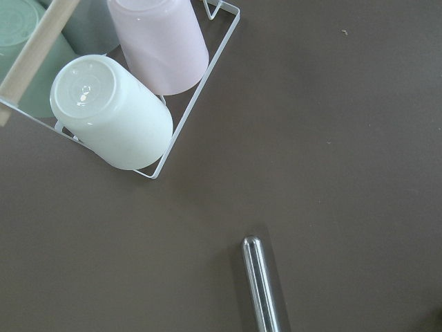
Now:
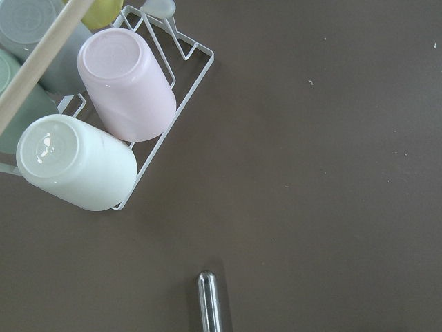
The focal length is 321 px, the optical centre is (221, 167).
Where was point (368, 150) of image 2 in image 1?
[414, 97]
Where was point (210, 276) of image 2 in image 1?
[256, 240]
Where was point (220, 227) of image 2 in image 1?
[261, 189]
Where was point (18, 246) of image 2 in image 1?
[54, 223]
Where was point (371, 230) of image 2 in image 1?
[427, 182]
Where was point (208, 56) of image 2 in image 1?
[233, 15]
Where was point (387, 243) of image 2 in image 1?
out of view
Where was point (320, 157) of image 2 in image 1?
[363, 108]
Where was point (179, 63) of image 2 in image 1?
[205, 24]
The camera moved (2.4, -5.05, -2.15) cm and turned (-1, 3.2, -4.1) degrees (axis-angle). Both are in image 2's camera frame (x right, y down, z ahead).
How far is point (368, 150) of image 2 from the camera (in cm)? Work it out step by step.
Same point in image 1: (414, 97)
Lens distortion: small
Without the rotation = (414, 97) rotated by (1, -3.2, 4.1) degrees = (396, 106)
Shift in y = 106 − 150 = -44 px
Pixels from centre = 106 − 167 = -61 px
Depth = (focal length × move down − pixels from centre × move ahead) ÷ shift = (321 × (-5.05) − (-61) × (-2.15)) ÷ (-44) = (-1621.05 − 131.15) ÷ (-44) = -1752.2 ÷ (-44) = 39.8 cm
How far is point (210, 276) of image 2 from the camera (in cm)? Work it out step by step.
Same point in image 1: (256, 240)
Lens distortion: small
Without the rotation = (256, 240) rotated by (1, -3.2, 4.1) degrees = (233, 236)
Shift in y = 236 − 276 = -40 px
Pixels from centre = 236 − 167 = 69 px
Depth = (focal length × move down − pixels from centre × move ahead) ÷ shift = (321 × (-5.05) − 69 × (-2.15)) ÷ (-40) = (-1621.05 − (-148.35)) ÷ (-40) = -1472.7 ÷ (-40) = 36.8 cm
